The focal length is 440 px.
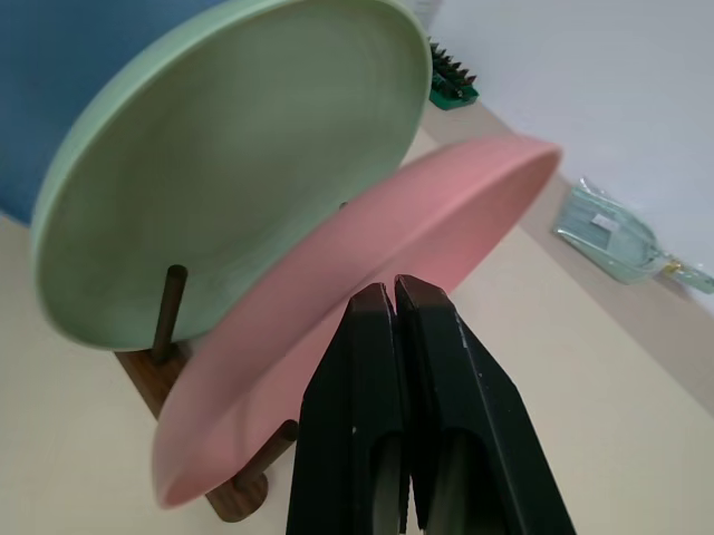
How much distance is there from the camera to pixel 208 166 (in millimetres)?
169

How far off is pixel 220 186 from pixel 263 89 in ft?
0.148

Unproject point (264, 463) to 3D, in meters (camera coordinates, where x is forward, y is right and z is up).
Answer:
(0.184, -0.036, -0.083)

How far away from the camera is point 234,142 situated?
6.70 inches

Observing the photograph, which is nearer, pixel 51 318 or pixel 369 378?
pixel 369 378

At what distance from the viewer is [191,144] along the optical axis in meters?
0.153

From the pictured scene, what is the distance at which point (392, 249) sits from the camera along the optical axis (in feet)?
0.300

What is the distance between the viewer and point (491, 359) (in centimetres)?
7.0

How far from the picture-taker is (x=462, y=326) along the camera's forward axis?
7.5 cm

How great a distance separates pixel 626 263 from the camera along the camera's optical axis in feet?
1.730

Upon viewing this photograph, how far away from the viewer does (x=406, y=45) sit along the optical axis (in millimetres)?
171

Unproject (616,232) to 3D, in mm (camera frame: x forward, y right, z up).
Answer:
(566, 344, 44)

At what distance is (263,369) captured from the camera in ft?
0.304

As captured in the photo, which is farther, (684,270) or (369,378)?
(684,270)

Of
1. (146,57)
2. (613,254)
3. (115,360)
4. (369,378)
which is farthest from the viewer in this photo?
(613,254)

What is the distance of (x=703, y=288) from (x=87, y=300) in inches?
26.19

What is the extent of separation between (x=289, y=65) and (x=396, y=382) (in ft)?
0.429

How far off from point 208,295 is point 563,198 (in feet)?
1.800

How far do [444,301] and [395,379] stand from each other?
0.022 m

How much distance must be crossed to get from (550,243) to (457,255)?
363 millimetres

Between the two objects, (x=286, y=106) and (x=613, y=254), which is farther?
(x=613, y=254)

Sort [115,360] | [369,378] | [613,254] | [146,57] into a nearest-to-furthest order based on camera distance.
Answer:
[369,378], [146,57], [115,360], [613,254]

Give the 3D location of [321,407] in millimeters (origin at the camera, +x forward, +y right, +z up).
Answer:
(63, -4, -20)
